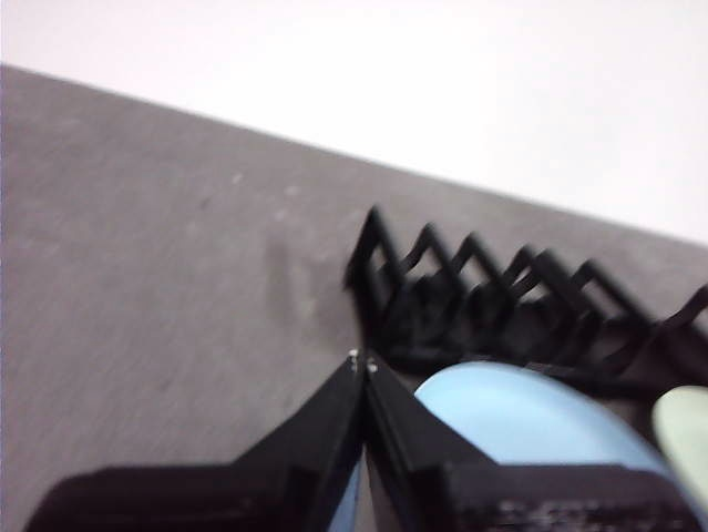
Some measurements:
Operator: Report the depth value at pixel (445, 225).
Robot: 65.3 cm.
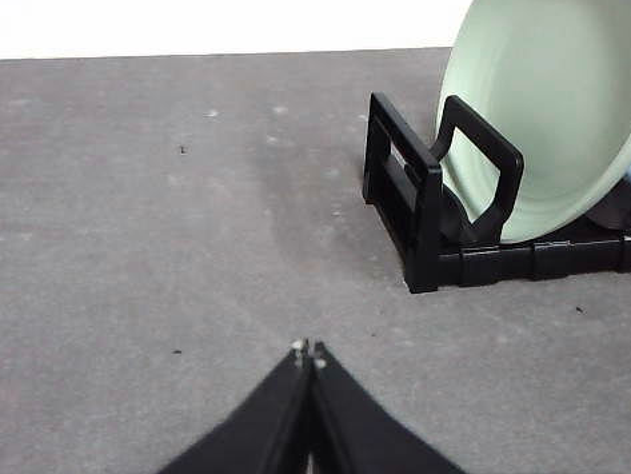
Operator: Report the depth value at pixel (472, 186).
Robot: 41.0 cm.
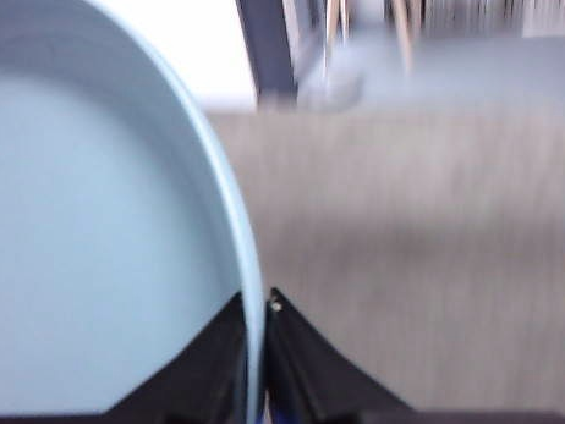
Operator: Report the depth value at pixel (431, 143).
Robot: 74.6 cm.
